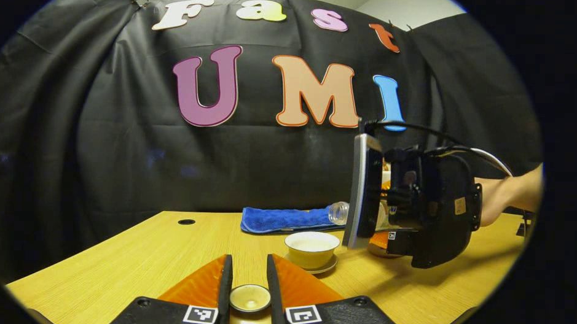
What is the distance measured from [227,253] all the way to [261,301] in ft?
0.93

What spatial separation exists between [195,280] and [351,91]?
2.617 ft

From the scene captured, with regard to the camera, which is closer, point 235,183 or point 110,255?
point 110,255

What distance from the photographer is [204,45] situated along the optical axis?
1.944 ft

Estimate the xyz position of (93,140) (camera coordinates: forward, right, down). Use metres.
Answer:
(0.405, -0.635, -0.098)

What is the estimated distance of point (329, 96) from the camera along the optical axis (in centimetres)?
68.1

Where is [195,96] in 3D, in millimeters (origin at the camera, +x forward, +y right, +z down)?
(579, -306, -262)

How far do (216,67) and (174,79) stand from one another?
17.5 centimetres

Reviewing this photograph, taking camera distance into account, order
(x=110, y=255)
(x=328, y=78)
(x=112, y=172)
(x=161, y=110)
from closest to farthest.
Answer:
(x=110, y=255)
(x=112, y=172)
(x=161, y=110)
(x=328, y=78)

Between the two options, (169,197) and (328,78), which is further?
(328,78)

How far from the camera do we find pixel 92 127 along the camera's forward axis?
15.80 inches

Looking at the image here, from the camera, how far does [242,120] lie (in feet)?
2.05

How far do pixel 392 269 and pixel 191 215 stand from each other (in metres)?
0.61

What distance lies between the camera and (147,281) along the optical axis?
170 millimetres

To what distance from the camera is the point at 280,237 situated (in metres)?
0.43

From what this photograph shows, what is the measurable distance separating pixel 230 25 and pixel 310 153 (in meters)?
0.69

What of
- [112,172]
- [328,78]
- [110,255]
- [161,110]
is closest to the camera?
[110,255]

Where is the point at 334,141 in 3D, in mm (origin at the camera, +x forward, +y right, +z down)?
(693, 168, -84)

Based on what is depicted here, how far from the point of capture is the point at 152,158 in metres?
0.57

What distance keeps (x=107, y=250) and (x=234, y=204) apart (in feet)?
1.54

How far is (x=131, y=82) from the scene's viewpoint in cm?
50.8

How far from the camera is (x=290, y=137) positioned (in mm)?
660

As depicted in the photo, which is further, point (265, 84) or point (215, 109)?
point (265, 84)
